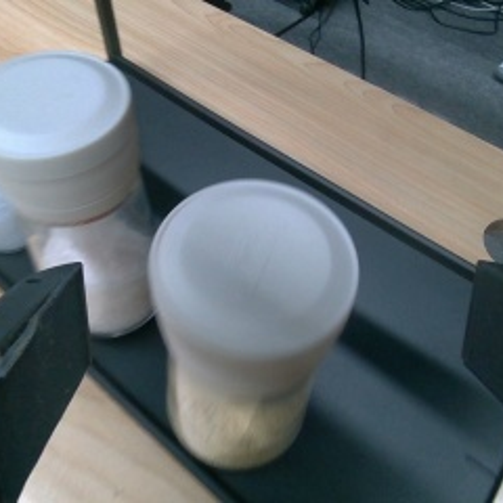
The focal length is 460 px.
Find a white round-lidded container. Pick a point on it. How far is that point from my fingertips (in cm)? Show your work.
Where the fingertips would meet: at (268, 279), depth: about 11.2 cm
White round-lidded container: at (45, 112), depth: about 14.6 cm
Forward = object depth - fingertip depth = 14.6 - 11.2 = 3.4 cm
Right of the fingertips: about -6.9 cm
Down from the fingertips: about -5.2 cm
Distance = sqrt(forward^2 + right^2 + down^2) = sqrt(3.4^2 + (-6.9)^2 + (-5.2)^2) = 9.3 cm
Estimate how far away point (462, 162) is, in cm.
34.5
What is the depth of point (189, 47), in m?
0.414
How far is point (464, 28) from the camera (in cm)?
158.0
